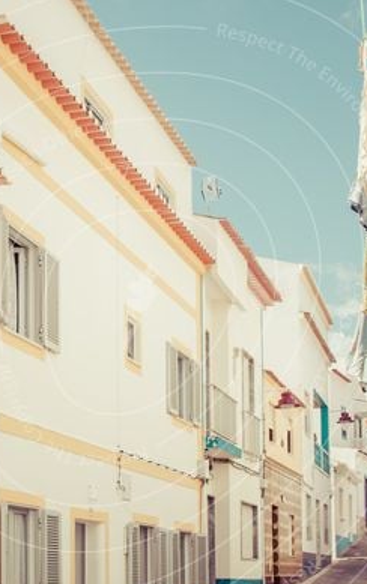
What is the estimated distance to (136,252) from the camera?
739 inches

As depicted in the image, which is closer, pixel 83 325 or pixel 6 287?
pixel 6 287

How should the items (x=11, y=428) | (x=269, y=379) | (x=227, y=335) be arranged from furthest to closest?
(x=269, y=379) → (x=227, y=335) → (x=11, y=428)

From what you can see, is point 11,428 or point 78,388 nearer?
point 11,428

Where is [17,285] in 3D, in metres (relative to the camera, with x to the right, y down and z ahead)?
(-1.84, -0.07, 14.11)

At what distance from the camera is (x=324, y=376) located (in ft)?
143

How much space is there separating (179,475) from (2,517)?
8724 mm

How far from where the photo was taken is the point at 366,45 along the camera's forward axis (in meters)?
11.1

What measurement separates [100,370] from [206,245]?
7.31m

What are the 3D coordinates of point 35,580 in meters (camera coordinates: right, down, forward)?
(-1.60, 3.12, 13.66)

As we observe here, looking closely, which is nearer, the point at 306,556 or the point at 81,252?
the point at 81,252

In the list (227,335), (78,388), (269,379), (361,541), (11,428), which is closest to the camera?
(11,428)

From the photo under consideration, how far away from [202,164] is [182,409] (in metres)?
5.03

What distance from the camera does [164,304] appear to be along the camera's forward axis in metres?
20.4

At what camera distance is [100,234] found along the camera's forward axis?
668 inches

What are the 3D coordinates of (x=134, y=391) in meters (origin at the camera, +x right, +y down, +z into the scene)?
(-0.71, 1.45, 18.58)

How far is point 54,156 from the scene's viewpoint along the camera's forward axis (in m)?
15.3

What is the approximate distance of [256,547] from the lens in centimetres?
2792

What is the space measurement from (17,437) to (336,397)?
3827cm

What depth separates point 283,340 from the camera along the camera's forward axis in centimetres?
3550

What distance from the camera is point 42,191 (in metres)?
14.7

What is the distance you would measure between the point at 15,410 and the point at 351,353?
359cm

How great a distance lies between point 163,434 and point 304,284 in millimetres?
16818
